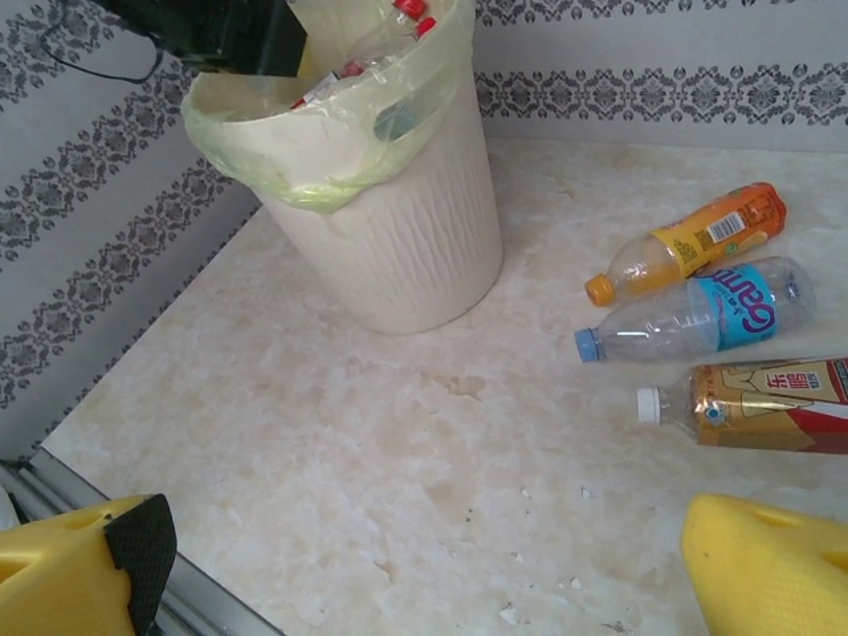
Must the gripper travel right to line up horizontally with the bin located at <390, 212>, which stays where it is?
No
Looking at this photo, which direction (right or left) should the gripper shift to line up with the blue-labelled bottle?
Right
